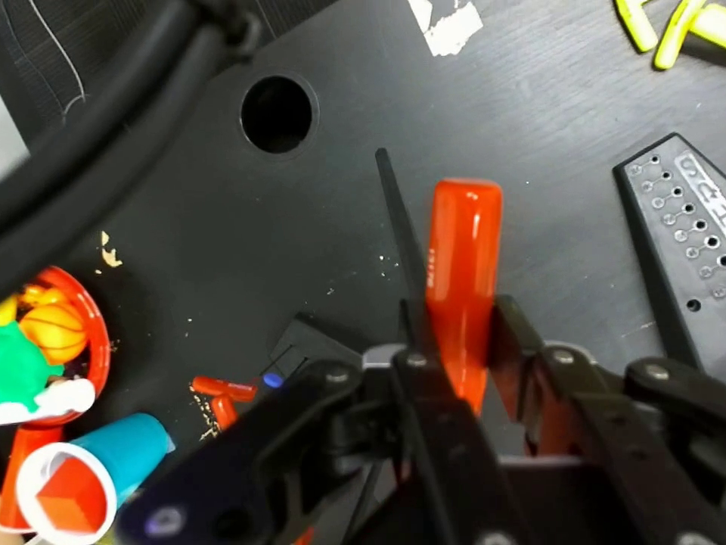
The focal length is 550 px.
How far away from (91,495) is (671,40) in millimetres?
627

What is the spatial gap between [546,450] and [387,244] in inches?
16.39

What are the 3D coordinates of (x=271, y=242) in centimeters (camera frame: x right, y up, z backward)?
(-9.2, 3.0, -55.6)

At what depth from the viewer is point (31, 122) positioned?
4.637 ft

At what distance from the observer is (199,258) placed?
57.4 cm

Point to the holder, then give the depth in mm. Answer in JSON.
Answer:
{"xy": [311, 342], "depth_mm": 549}

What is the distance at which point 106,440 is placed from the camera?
53.9 centimetres

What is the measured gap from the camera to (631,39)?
46.7cm

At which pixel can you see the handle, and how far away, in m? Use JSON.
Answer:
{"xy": [465, 243], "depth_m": 0.162}

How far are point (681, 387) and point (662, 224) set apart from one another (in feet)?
1.297

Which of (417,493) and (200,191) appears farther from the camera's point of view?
(200,191)

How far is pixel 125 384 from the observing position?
24.16 inches

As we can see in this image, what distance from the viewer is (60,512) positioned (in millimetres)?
494

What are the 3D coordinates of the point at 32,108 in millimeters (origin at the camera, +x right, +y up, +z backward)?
(-852, 422, -1415)

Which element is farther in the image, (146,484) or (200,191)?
(146,484)

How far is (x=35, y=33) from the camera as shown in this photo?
54.44 inches

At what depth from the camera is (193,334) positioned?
1.929 feet

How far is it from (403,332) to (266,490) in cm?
6.8

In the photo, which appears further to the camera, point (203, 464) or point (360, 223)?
point (360, 223)
